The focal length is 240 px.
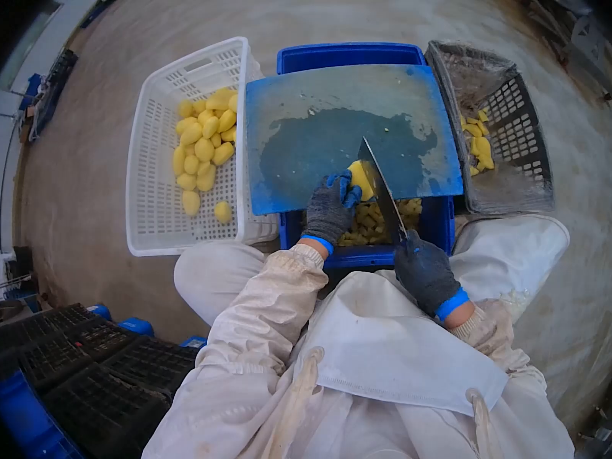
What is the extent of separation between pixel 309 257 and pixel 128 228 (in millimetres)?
569

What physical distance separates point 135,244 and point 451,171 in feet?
2.801

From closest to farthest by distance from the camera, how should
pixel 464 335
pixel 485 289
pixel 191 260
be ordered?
pixel 464 335 < pixel 485 289 < pixel 191 260

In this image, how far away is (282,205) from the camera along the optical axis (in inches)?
19.38

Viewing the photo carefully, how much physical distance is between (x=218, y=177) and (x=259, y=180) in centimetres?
42.5

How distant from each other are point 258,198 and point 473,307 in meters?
0.452

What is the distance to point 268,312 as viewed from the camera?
29.6 cm

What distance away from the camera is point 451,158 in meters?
0.435

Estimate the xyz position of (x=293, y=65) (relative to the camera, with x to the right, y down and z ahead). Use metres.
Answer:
(-0.040, -0.443, 0.525)

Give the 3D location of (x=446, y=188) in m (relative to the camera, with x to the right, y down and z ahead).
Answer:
(0.300, -0.093, 0.436)

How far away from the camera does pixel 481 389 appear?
0.133 m

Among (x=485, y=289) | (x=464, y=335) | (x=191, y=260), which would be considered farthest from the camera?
(x=191, y=260)

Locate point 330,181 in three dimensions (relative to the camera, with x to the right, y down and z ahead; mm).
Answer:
(43, -85, 412)

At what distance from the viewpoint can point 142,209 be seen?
61.0 centimetres

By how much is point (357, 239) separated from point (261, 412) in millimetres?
640

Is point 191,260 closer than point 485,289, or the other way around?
point 485,289

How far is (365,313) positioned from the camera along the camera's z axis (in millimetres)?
291

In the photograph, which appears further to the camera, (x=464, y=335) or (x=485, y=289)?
(x=485, y=289)

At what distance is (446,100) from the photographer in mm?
445

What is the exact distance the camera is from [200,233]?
0.862 metres

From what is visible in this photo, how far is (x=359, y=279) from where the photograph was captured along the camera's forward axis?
0.296 metres

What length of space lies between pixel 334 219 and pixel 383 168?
16.9 cm
